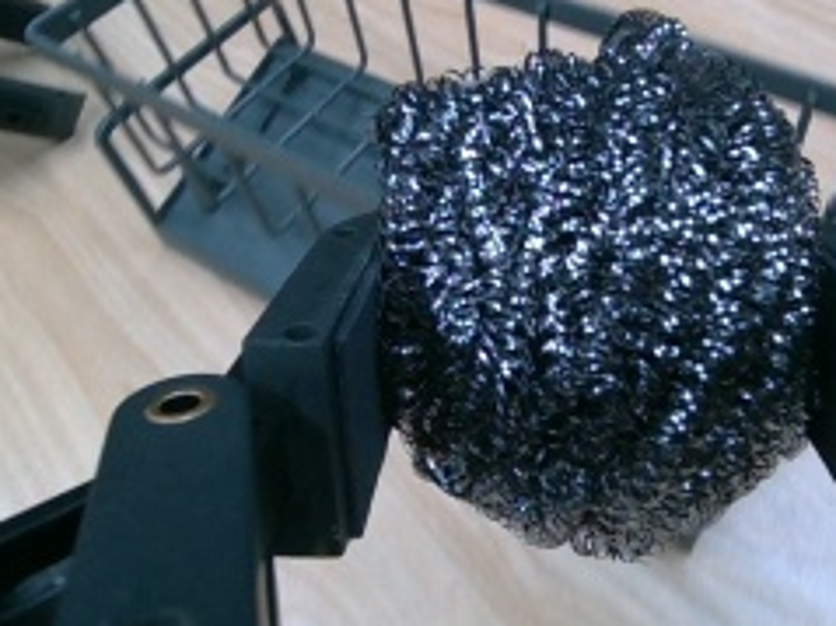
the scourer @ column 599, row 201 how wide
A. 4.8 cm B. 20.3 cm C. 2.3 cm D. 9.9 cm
A.

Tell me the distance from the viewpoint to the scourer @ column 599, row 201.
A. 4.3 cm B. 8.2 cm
B.

